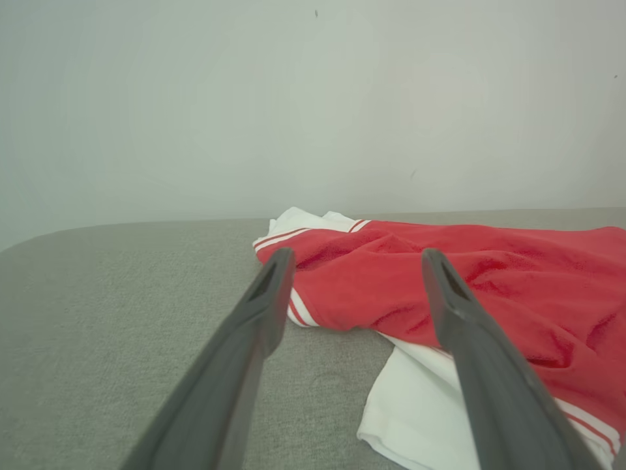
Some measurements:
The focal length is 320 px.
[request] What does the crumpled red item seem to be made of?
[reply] It seems to be made of soft fabric.
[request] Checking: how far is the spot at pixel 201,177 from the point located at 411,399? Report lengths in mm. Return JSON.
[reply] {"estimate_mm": 510}
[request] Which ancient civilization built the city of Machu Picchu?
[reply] The Inca civilization built Machu Picchu.
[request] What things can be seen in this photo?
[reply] Red and white clothing, grey surface, pale wall, gripper fingers
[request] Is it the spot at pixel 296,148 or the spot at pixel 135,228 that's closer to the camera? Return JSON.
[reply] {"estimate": "spot at pixel 135,228"}
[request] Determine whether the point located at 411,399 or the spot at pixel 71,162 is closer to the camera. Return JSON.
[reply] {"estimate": "point located at 411,399"}
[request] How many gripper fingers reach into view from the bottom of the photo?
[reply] There are two gripper fingers.
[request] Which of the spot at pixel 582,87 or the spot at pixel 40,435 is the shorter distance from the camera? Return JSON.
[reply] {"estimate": "spot at pixel 40,435"}
